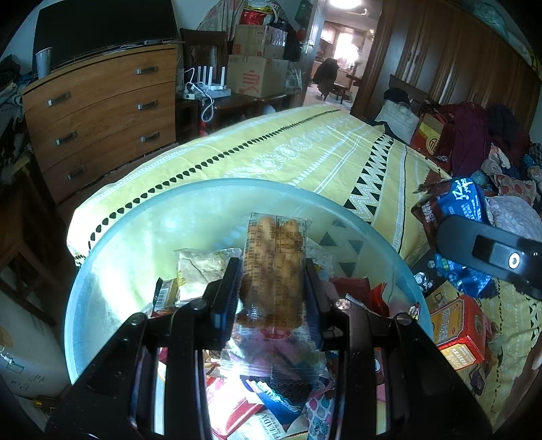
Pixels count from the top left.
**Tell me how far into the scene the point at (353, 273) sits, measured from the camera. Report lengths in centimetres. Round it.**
I'd estimate 25 cm.

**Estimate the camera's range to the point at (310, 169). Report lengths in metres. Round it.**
Close to 0.53 m.

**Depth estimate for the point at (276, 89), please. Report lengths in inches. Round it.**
That's 59 in.

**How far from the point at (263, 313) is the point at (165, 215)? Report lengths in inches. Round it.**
I'd say 6 in.

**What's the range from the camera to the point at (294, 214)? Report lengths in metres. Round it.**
0.26 m or so.

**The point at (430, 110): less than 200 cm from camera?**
Yep.

